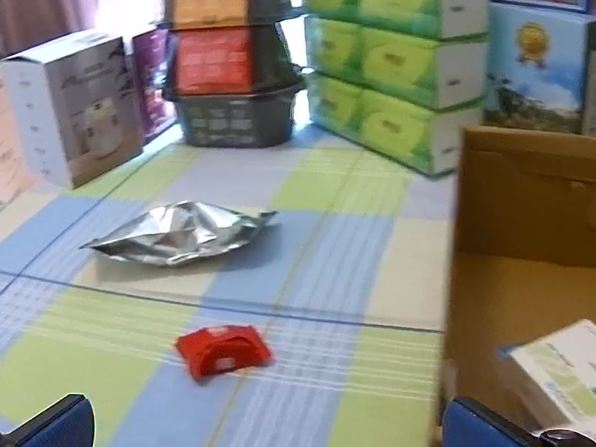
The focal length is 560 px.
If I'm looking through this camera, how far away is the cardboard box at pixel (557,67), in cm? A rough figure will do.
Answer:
54 cm
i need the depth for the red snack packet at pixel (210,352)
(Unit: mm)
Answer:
407 mm
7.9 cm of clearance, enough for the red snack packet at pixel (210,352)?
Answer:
Yes
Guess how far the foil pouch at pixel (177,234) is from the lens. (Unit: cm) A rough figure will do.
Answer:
53 cm
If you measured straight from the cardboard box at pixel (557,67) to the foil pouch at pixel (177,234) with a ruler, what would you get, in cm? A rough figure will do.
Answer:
46 cm
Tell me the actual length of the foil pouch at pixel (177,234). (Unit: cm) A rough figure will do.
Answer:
17 cm
